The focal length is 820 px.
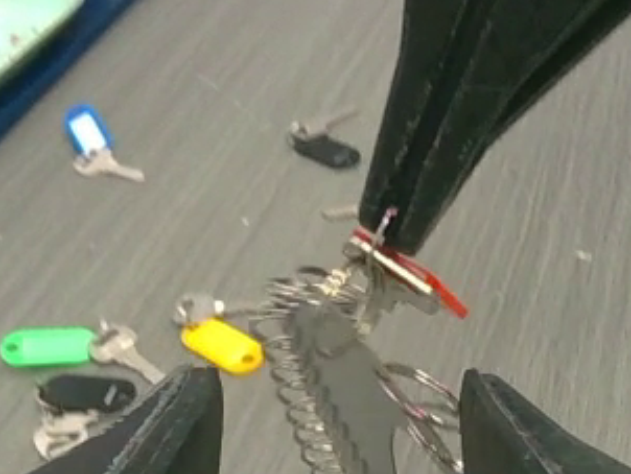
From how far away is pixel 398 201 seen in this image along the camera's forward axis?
6.02 inches

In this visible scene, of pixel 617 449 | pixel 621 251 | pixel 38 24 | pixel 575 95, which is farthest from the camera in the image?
pixel 38 24

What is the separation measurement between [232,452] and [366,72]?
31.9cm

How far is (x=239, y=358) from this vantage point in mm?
403

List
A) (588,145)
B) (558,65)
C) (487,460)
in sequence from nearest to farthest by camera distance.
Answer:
(487,460)
(558,65)
(588,145)

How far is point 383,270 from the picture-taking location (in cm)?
16.1

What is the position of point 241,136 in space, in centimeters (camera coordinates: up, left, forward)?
(6.6, 4.8, 55.1)

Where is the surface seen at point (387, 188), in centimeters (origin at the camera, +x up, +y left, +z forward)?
(0.9, -1.3, 15.3)

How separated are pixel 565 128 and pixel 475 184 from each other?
0.080 metres

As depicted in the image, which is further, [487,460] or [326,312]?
[326,312]

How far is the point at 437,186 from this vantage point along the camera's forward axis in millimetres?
147

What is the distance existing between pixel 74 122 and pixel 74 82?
0.077m

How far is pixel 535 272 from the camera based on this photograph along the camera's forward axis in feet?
1.396

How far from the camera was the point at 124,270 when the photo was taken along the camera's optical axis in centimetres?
46.8

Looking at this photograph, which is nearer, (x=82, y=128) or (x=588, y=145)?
(x=588, y=145)

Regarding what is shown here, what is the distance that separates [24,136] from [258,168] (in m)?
0.179

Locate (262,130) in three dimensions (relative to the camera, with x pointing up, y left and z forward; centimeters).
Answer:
(7.0, 3.5, 55.4)

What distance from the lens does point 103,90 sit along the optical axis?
61.5 cm

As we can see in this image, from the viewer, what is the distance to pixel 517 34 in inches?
5.00

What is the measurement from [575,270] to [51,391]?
27.1 cm

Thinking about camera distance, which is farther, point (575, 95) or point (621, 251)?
point (575, 95)

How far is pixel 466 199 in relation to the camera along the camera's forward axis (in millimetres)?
475

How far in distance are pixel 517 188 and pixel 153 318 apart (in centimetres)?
21.9
